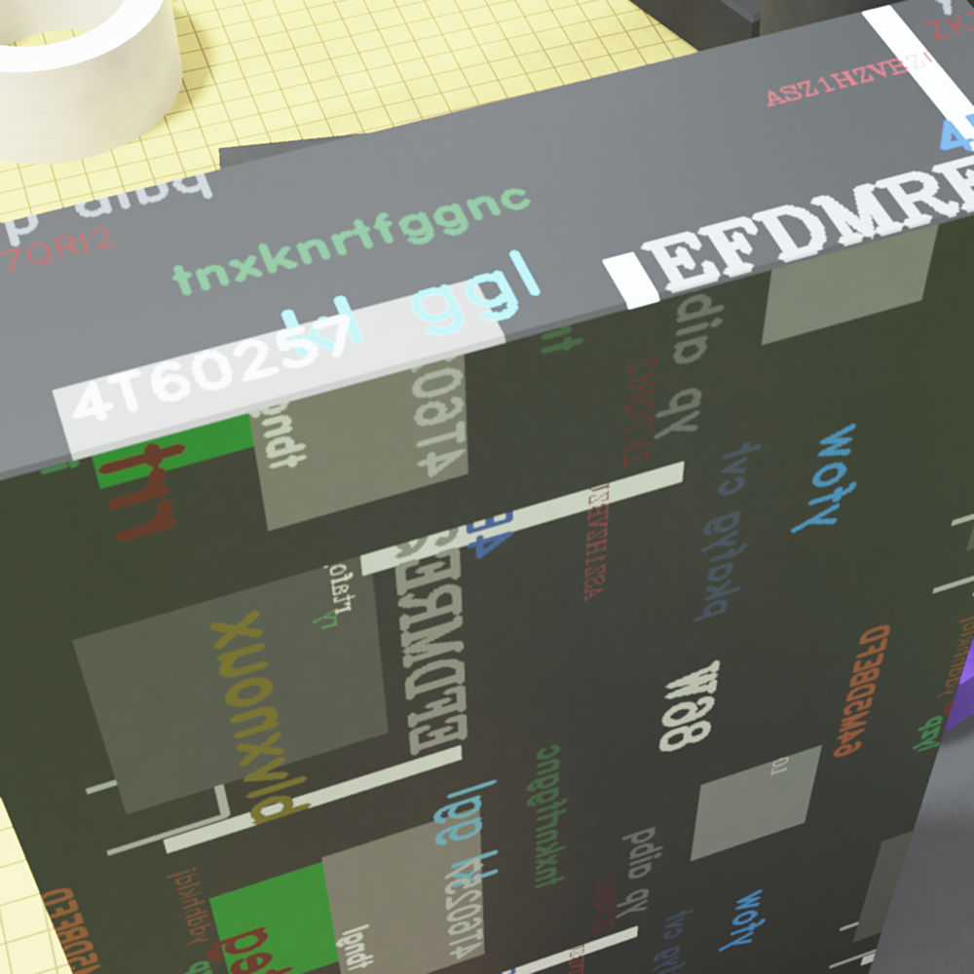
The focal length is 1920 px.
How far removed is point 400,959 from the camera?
44.6 cm

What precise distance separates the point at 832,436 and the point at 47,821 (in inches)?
6.34

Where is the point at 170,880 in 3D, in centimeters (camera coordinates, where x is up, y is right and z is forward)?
(-7.9, -6.3, 38.5)

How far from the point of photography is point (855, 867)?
1.635ft

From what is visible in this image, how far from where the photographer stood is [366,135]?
0.332 meters

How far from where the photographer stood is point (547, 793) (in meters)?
0.412

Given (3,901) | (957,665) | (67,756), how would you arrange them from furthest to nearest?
(3,901)
(957,665)
(67,756)

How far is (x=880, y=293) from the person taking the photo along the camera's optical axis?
325 millimetres

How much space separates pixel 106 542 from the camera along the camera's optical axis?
303 mm

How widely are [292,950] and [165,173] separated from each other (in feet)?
1.472

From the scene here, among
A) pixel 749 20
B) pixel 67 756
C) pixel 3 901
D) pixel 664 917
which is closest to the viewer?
pixel 67 756

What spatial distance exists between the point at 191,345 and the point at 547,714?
0.412 feet

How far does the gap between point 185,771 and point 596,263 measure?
0.411 ft

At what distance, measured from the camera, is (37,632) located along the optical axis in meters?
0.313

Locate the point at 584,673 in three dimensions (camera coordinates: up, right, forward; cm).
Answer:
(-3.7, 1.9, 38.2)

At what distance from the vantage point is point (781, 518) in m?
0.365

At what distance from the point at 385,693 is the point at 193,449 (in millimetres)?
85

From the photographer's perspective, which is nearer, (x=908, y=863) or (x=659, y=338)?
(x=659, y=338)

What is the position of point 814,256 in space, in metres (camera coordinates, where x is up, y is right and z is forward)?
(0.038, 0.053, 0.312)

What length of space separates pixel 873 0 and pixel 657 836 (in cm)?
19.6

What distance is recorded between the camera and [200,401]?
29.3cm

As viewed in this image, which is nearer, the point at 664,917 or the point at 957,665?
the point at 957,665

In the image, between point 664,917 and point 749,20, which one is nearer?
point 664,917
